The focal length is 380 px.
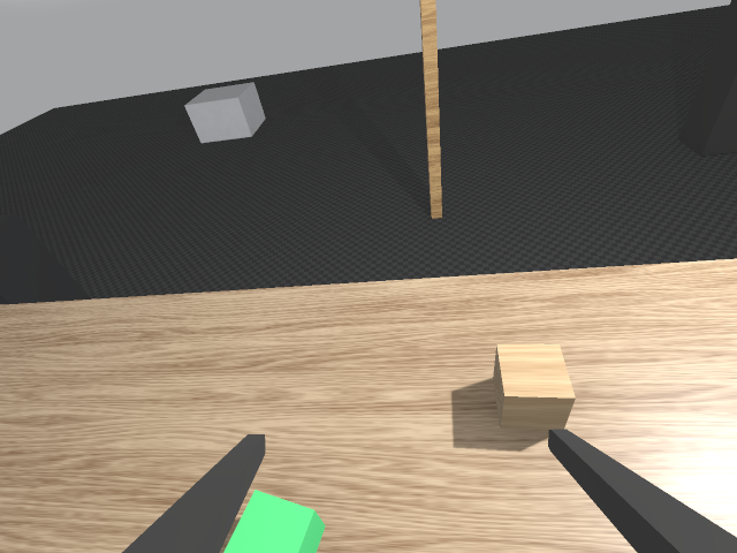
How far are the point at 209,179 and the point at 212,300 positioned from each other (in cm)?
224.5

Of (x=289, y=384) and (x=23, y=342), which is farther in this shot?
(x=23, y=342)

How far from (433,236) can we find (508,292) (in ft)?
4.225

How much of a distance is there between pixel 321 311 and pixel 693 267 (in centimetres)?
27.1

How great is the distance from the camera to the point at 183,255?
1.727 meters

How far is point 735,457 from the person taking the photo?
18.1cm

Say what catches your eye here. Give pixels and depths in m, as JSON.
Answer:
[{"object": "cube", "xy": [532, 387], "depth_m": 0.189}]

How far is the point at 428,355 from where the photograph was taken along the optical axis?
25.1 centimetres

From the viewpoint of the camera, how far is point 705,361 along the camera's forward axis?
8.64 inches

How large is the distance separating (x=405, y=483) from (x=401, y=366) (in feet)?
0.231

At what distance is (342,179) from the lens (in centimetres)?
205.3

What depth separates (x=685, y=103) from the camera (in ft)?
6.941

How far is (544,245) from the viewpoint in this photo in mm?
1405

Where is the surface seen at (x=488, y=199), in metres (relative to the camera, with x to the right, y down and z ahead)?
(0.530, -0.337, 1.689)

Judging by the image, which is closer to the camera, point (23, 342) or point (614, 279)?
point (614, 279)

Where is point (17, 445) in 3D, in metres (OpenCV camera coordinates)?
(-0.226, 0.109, 0.247)

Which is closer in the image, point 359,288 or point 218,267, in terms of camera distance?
point 359,288

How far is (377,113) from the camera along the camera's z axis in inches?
108.05
